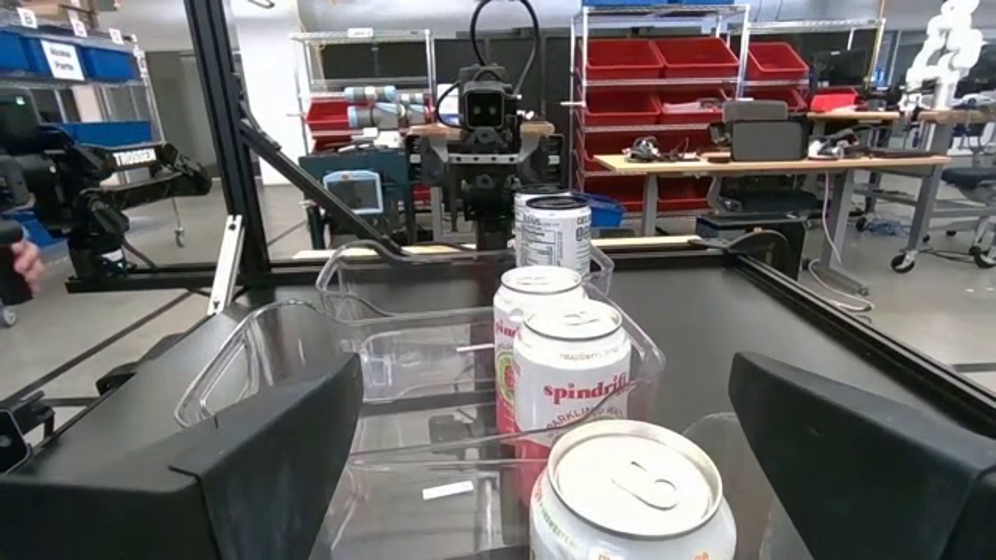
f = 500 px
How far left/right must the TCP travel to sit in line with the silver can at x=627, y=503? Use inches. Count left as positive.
-1.2
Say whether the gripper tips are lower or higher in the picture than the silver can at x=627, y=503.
higher
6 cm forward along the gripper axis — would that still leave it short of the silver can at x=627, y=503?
nope
